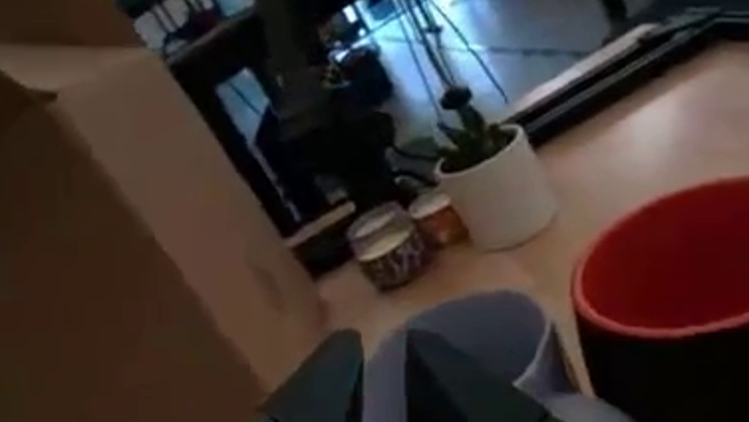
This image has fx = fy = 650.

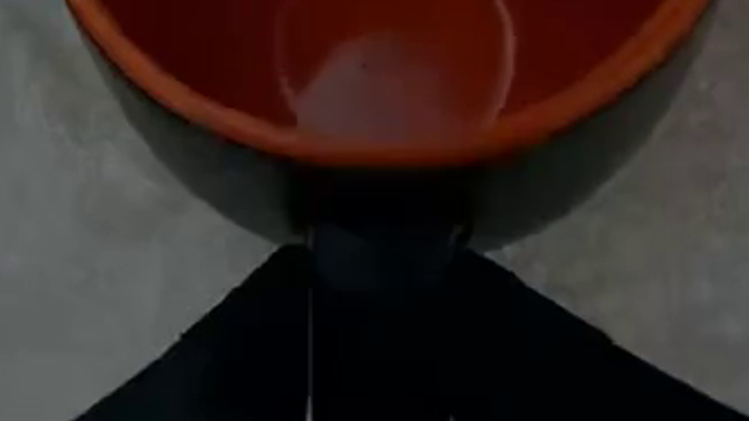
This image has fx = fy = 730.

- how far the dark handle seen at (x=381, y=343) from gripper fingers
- 23 mm
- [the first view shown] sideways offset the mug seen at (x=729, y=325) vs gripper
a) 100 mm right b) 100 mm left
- a
